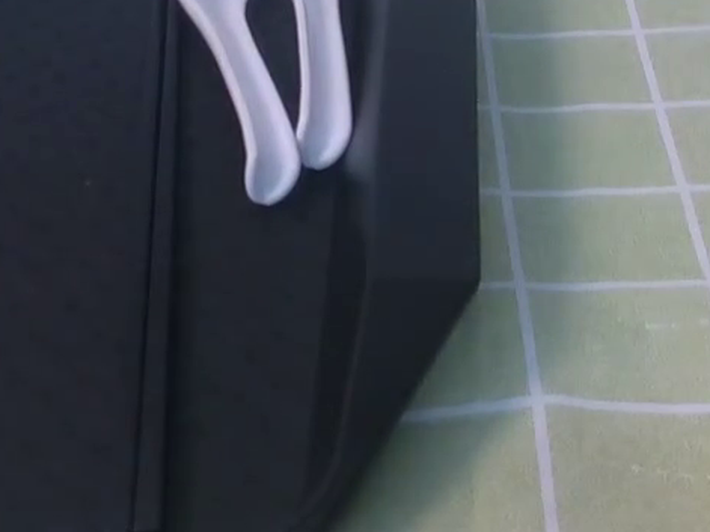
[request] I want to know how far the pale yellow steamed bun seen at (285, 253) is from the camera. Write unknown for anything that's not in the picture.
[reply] unknown
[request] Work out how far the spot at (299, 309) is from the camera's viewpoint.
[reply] In camera coordinates, the spot at (299, 309) has a depth of 35.1 centimetres.
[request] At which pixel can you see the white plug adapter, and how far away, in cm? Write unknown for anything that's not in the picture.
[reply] unknown
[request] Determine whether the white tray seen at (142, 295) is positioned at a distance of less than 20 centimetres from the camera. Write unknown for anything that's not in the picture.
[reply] unknown
